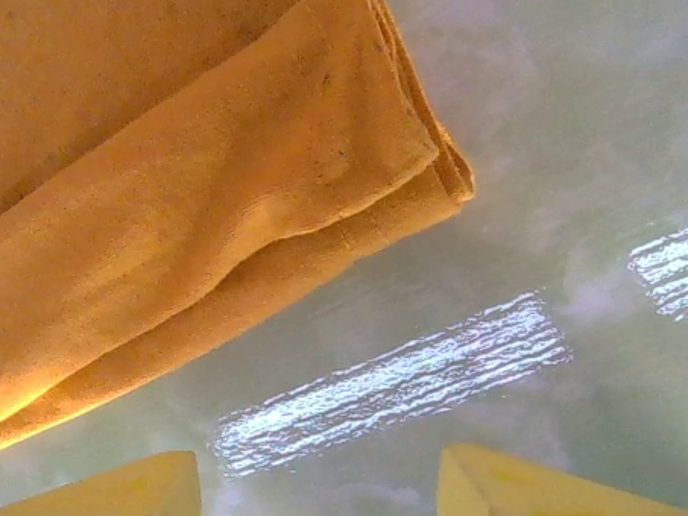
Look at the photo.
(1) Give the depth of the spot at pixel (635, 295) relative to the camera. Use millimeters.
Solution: Roughly 130 mm from the viewpoint.
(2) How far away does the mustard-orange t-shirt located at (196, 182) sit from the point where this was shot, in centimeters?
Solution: Depth: 12.6 cm.
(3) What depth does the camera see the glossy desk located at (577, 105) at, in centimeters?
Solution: Close to 11.8 cm.
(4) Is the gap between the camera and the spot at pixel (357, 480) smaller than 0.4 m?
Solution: yep
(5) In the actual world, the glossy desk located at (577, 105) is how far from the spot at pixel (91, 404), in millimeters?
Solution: About 138 mm, straight-line.
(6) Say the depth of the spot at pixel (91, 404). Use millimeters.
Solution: I'd estimate 155 mm.
